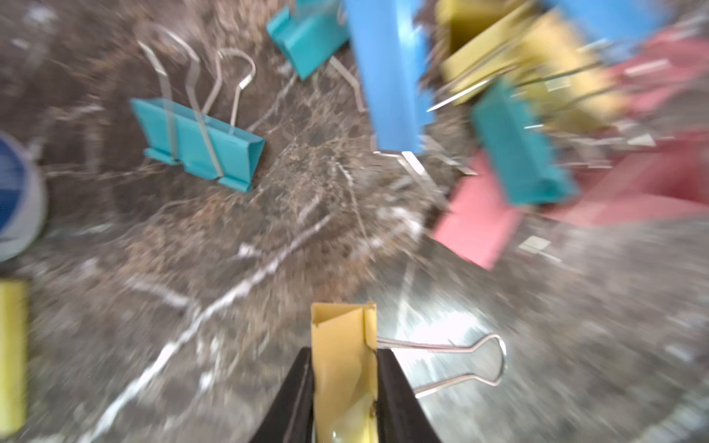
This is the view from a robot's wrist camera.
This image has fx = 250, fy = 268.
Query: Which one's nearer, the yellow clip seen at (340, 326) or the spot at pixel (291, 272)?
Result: yellow clip seen at (340, 326)
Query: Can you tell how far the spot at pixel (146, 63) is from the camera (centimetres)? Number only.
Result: 12.3
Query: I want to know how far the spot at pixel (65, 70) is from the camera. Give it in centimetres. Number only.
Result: 12.2
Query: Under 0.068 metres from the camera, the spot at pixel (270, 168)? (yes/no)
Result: No
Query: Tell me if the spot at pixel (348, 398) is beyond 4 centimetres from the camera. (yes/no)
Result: Yes
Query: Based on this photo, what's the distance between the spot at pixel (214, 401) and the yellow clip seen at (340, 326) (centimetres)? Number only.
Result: 10.7
